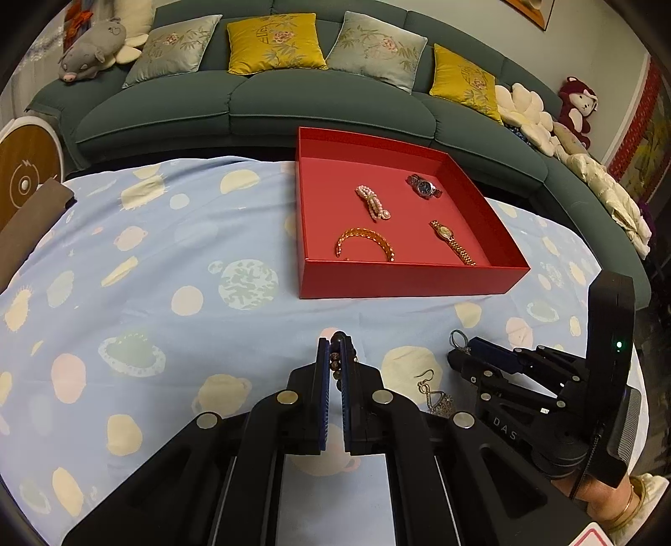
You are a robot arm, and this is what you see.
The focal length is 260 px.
Guess how far the spot at pixel (x=386, y=432) is from the lens.
The camera is 66mm from the spot at pixel (x=386, y=432).
How much deeper does the spot at pixel (x=407, y=157) sit in the image than the spot at pixel (x=149, y=188)?
Something like 110mm.
What is the direct line distance between the spot at pixel (x=553, y=325) and the spot at pixel (x=321, y=124)?
Around 789mm, point to point.
Need the closer of the spot at pixel (x=553, y=325) and the spot at pixel (x=343, y=316) to the camera.
The spot at pixel (x=343, y=316), by the look of it.
What distance separates the spot at pixel (x=321, y=124) from the camera?
About 706mm from the camera.
How far into the scene is the spot at pixel (x=214, y=89), counting from the camera?
Approximately 609mm.
In the actual world, the spot at pixel (x=149, y=188) is how far from the spot at pixel (x=343, y=316)?
Approximately 285mm.
